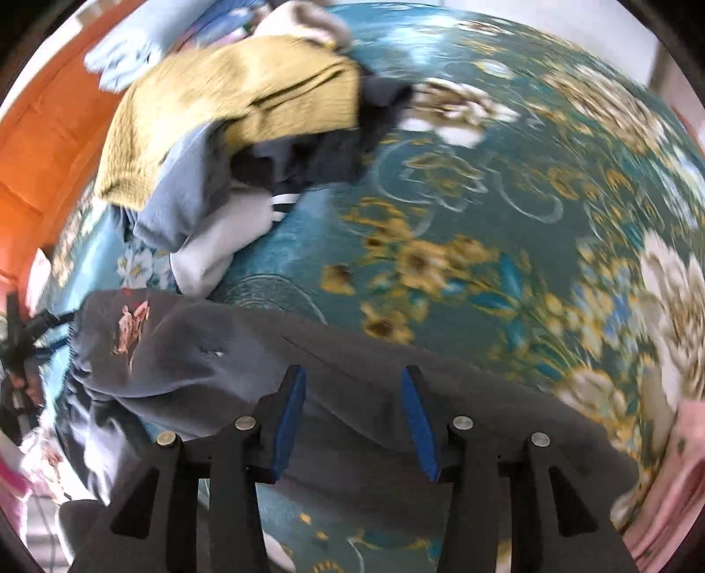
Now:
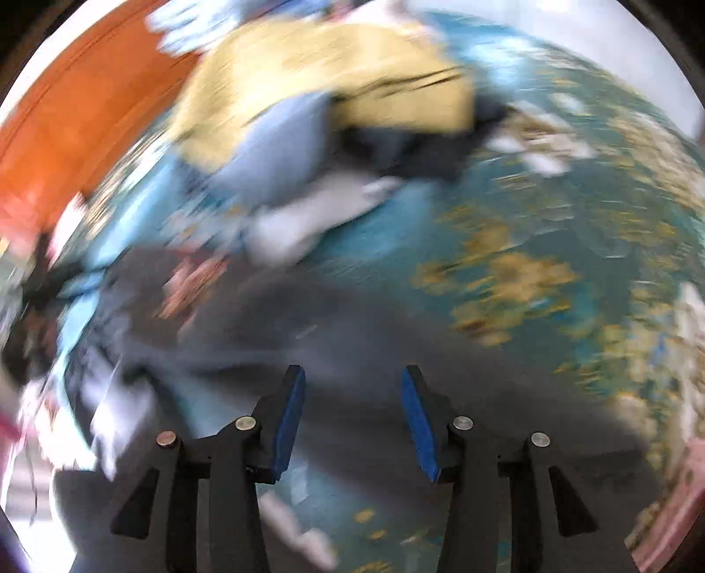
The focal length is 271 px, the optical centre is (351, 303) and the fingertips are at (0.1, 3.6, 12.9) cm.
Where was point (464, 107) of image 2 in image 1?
[346, 103]
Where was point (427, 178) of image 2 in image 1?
[327, 179]
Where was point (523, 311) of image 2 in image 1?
[440, 298]
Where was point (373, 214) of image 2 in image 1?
[280, 226]
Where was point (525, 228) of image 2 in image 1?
[439, 207]
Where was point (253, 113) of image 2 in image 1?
[160, 153]
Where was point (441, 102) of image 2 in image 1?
[324, 103]
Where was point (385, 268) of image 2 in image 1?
[293, 278]
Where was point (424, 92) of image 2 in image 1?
[308, 96]
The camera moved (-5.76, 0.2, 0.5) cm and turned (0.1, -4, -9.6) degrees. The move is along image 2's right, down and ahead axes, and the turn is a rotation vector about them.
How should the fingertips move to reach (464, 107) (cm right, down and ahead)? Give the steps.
Match in image 1: (346, 103)
Lens distortion: too large to triangulate
Depth by eye ≈ 19.2 cm
Right of the camera ≈ 10.8 cm
Down from the camera ≈ -18.7 cm
From the fingertips = (right, down, depth) − fingertips = (10.8, -18.7, 19.2) − (0.1, 3.6, 12.9) = (10.7, -22.3, 6.3) cm
Between the fingers? no
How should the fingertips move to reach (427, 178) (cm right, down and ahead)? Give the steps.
Match in image 1: (327, 179)
Lens distortion: too large to triangulate
Depth by eye ≈ 23.8 cm
Right of the camera ≈ 7.4 cm
Down from the camera ≈ -12.2 cm
From the fingertips = (right, down, depth) − fingertips = (7.4, -12.2, 23.8) − (0.1, 3.6, 12.9) = (7.3, -15.8, 10.9) cm
Between the fingers? no
